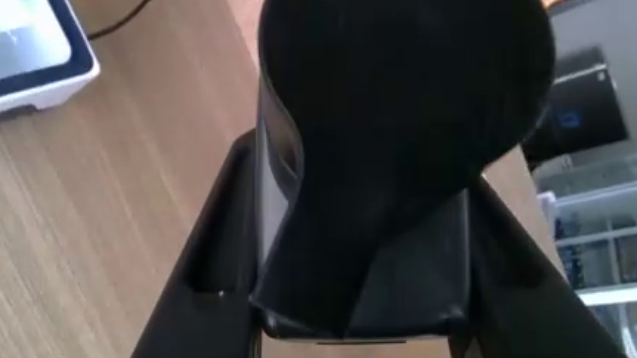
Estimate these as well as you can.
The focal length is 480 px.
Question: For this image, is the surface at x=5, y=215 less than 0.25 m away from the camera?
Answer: No.

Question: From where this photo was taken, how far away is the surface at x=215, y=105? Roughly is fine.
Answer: 0.54 m.

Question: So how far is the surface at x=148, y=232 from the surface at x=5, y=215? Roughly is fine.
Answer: 0.12 m.

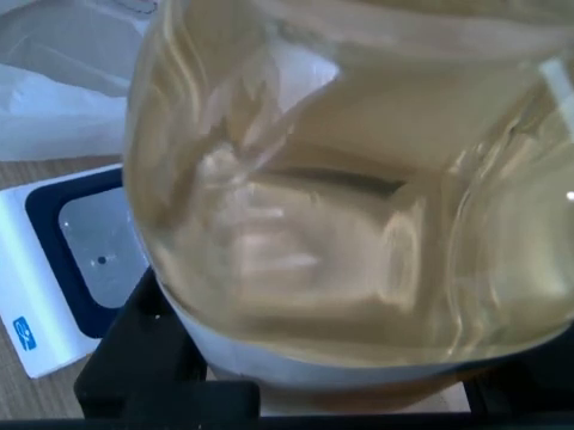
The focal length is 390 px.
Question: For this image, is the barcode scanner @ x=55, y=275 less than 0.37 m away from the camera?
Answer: Yes.

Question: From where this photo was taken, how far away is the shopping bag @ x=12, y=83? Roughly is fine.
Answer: 0.19 m.

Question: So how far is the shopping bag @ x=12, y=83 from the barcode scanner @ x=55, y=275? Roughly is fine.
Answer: 0.10 m.

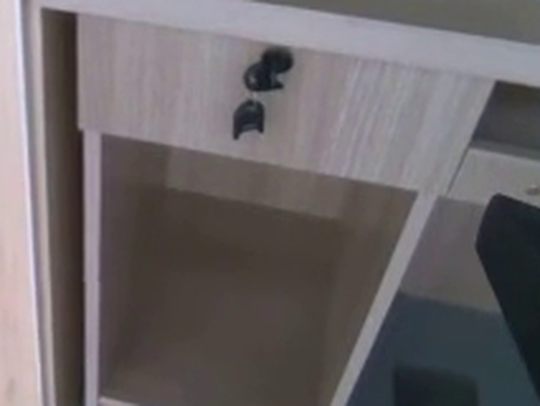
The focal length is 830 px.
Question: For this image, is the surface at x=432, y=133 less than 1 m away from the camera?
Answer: Yes.

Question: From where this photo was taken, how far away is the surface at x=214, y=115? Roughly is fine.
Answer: 0.67 m.

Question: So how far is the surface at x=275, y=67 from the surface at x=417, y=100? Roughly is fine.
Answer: 0.10 m.

